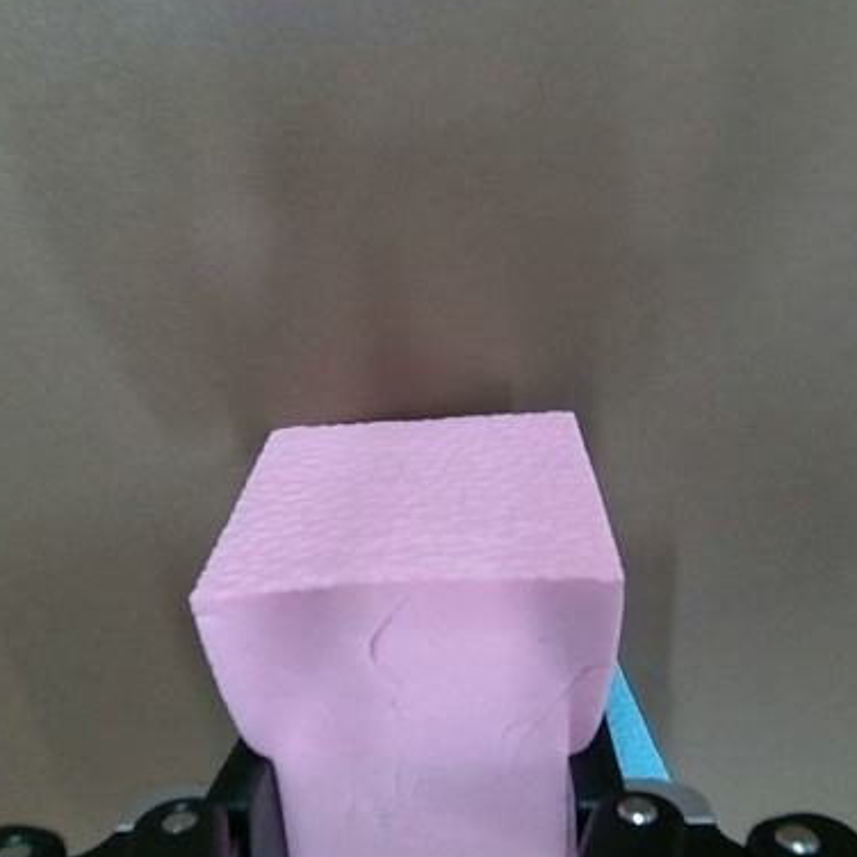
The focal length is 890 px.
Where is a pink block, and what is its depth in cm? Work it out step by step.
Location: (409, 593)
Edges: (214, 675), (617, 652)
Size in the image = √((617 - 214)² + (675 - 652)²) = 404 px
Real size ≈ 5.6 cm
Depth = focal length × real size / size in the image = 890 × 5.6 / 404 = 12.3 cm
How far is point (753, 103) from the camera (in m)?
0.162
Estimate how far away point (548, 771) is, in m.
0.131
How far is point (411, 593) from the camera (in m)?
0.117
